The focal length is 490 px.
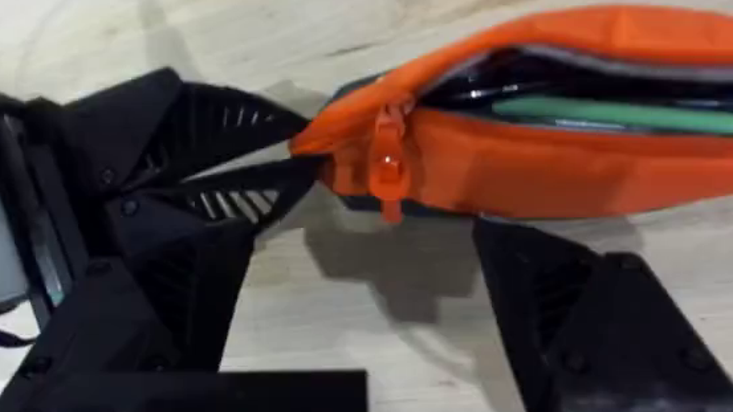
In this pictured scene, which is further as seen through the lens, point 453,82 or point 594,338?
point 453,82

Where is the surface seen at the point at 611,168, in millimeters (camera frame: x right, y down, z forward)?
(95, -14, 189)

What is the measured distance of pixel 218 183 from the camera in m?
0.21

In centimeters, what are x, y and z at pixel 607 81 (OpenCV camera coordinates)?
(10.6, -5.5, 21.2)

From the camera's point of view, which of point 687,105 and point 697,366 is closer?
point 697,366

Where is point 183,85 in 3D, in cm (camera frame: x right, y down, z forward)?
(-7.8, -5.2, 20.5)

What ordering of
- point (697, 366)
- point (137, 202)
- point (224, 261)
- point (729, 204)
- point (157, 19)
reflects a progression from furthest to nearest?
1. point (157, 19)
2. point (729, 204)
3. point (137, 202)
4. point (224, 261)
5. point (697, 366)

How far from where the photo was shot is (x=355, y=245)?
0.30 m

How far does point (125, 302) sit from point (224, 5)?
0.24 m

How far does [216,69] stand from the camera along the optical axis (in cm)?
31.7

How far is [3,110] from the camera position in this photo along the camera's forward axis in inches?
7.43

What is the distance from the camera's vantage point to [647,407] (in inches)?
3.87

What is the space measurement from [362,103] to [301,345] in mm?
185

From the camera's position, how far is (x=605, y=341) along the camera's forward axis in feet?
0.37

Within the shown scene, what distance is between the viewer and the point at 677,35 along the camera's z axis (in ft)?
0.59

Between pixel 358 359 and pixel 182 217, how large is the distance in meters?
0.16

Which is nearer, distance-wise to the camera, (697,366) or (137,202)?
(697,366)

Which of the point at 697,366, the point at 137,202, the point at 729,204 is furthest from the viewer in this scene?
the point at 729,204

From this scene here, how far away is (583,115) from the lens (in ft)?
0.72

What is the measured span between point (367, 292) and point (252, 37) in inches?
7.04

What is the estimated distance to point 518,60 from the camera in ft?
0.67

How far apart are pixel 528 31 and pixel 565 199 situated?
75 millimetres

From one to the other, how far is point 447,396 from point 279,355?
0.366 ft
